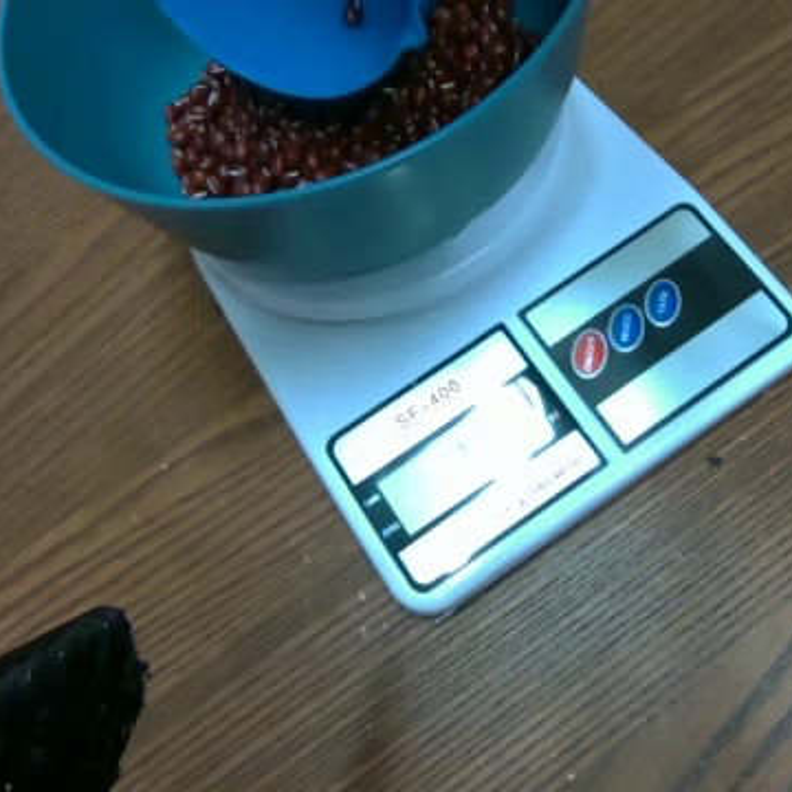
<question>If the end effector travels 10 cm straight along where it's pointed, does it stop short of the small blue scoop located at x=309, y=47? (Y/N)</question>
<answer>Y</answer>
<question>How big is the sideways gap from the hand to the small blue scoop located at x=309, y=47, and which way? No need to be exact.</question>
<answer>That's 5 cm to the left.</answer>
<question>The teal bowl located at x=100, y=62 - up or down from the gripper's centerline in the wrist image?</question>
<answer>Up, toward the teal bowl located at x=100, y=62.</answer>
<question>Please report the left/right offset of the teal bowl located at x=100, y=62 from the gripper. No need to be exact.</question>
<answer>Something like 12 cm to the left.</answer>
<question>Check whether the scale located at x=496, y=375 sits less than 29 cm away from the jaw tips. (Y/N)</question>
<answer>Y</answer>
<question>In camera terms, does the TCP go up or down to point at the small blue scoop located at x=309, y=47?</question>
<answer>In the picture, up.</answer>
